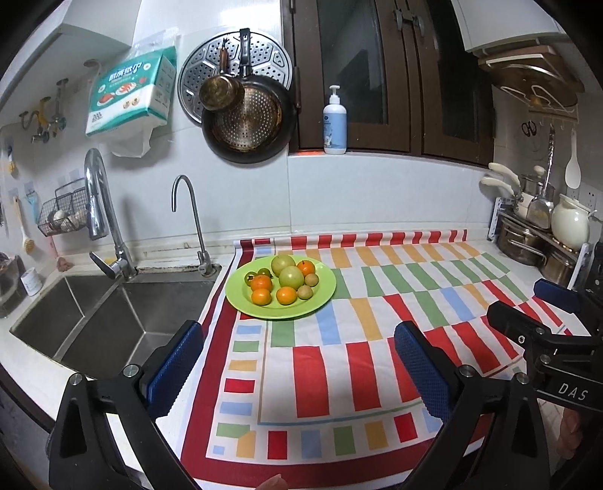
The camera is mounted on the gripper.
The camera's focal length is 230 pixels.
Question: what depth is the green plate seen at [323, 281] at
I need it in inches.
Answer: Approximately 18.5 inches.

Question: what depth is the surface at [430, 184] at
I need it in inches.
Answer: Approximately 22.9 inches.

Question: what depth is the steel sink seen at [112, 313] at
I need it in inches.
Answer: Approximately 19.1 inches.

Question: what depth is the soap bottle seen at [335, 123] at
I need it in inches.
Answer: Approximately 20.0 inches.

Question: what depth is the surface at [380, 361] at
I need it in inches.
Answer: Approximately 11.7 inches.

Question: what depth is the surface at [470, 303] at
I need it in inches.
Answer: Approximately 14.9 inches.

